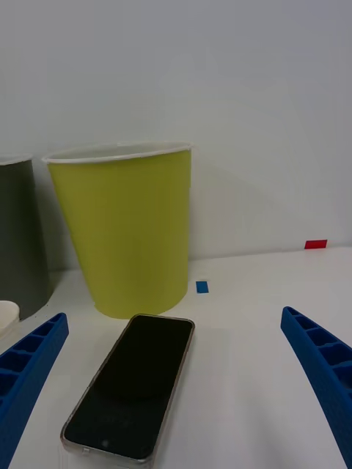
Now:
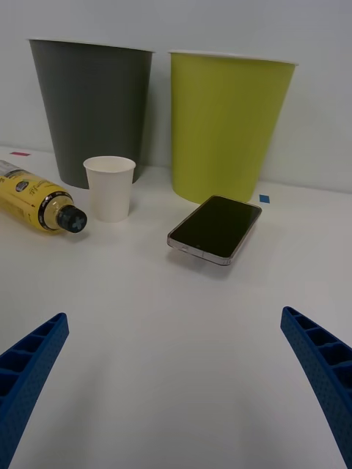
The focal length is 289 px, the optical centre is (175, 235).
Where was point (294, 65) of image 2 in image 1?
[188, 150]
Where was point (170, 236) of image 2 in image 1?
[64, 433]
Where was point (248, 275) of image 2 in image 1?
[192, 448]
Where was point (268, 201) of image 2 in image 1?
[206, 289]
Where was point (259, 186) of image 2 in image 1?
[195, 268]
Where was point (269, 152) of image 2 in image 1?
[196, 228]
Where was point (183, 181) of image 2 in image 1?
[99, 296]
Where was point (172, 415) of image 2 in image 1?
out of view
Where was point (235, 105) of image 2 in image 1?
[132, 208]
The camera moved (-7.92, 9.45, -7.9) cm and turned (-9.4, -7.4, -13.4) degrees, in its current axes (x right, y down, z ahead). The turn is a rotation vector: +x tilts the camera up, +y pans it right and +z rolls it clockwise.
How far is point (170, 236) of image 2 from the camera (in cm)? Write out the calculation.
In image 1: (64, 433)
Lens distortion: too large to triangulate
Depth ≈ 33.3 cm
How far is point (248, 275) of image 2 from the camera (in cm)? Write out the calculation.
In image 1: (192, 448)
Lens distortion: too large to triangulate
Depth ≈ 34.8 cm
